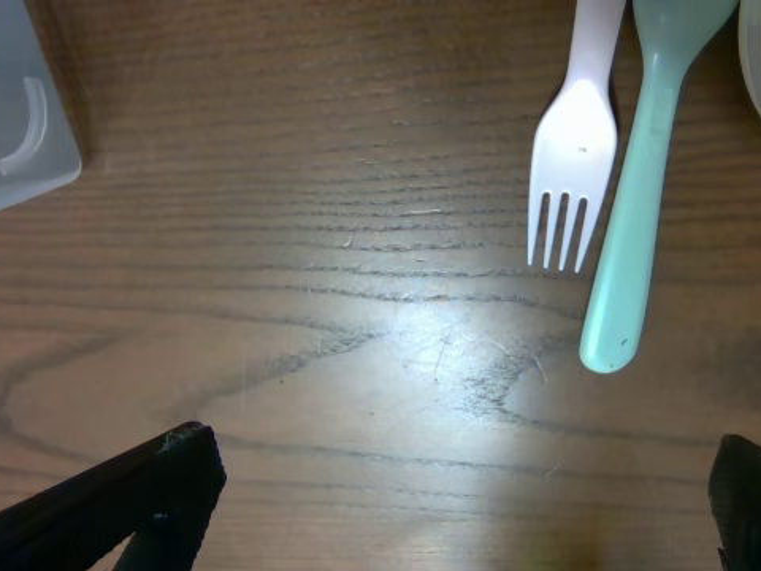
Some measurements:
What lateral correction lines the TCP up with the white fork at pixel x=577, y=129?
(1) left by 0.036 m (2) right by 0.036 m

2

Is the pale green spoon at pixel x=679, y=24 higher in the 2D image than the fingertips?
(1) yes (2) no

1

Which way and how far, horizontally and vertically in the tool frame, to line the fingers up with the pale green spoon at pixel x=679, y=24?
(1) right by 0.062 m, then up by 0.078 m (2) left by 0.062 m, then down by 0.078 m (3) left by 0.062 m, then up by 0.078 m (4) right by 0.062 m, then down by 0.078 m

1

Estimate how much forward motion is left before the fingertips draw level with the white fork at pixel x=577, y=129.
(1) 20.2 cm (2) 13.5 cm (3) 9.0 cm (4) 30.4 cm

3

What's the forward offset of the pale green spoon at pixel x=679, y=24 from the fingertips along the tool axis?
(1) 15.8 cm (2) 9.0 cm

2

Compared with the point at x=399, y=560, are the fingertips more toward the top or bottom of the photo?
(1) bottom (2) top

2

